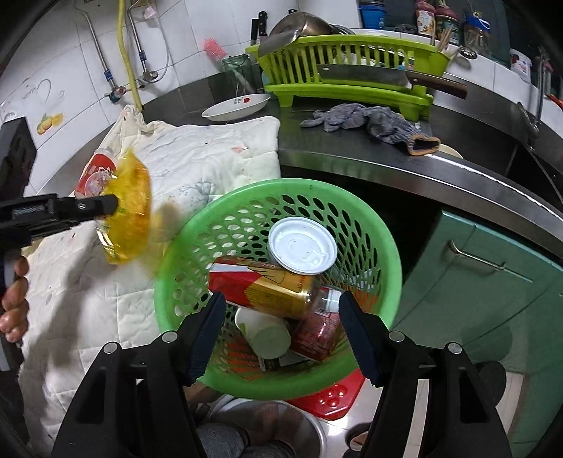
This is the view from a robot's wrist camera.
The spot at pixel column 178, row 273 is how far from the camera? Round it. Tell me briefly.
In camera coordinates, the spot at pixel column 178, row 273 has a depth of 25 centimeters.

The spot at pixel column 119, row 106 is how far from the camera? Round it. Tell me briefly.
In camera coordinates, the spot at pixel column 119, row 106 has a depth of 46 centimeters.

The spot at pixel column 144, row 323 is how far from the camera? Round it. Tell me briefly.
In camera coordinates, the spot at pixel column 144, row 323 has a depth of 22 centimeters.

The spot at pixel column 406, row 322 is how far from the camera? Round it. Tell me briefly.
In camera coordinates, the spot at pixel column 406, row 322 has a depth of 48 centimeters.

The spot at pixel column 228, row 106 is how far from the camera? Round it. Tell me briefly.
In camera coordinates, the spot at pixel column 228, row 106 has a depth of 52 centimeters.

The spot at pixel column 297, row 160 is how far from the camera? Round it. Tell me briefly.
In camera coordinates, the spot at pixel column 297, row 160 has a depth of 31 centimeters.

